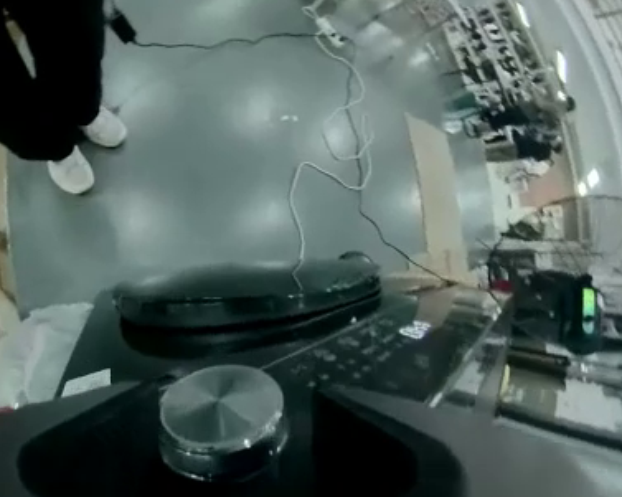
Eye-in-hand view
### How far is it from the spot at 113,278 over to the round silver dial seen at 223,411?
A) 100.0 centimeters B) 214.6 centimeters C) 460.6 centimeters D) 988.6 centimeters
A) 100.0 centimeters

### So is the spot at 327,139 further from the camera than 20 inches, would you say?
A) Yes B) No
A) Yes

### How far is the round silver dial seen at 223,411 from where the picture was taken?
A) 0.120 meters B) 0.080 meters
B) 0.080 meters

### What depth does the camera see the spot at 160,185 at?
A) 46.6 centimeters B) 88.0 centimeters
B) 88.0 centimeters

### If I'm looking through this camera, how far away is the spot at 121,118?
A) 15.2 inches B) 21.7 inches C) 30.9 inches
C) 30.9 inches

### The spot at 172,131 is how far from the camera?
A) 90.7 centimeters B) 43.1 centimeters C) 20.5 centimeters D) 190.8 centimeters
A) 90.7 centimeters

